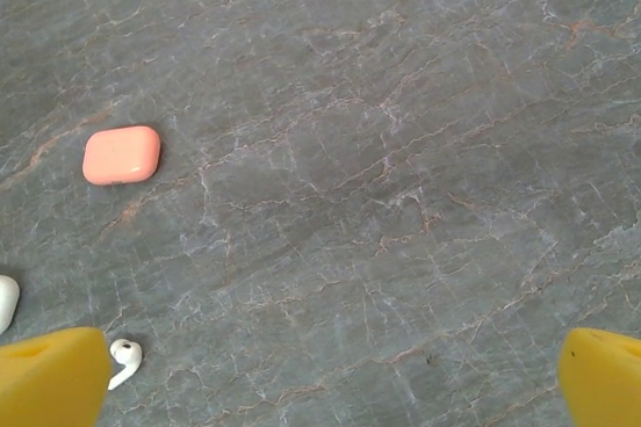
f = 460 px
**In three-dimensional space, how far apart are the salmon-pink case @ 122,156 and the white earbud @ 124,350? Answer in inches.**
roughly 5.5 inches

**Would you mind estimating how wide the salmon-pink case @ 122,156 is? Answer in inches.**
roughly 2.3 inches

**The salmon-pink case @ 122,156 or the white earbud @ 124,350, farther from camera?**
the salmon-pink case

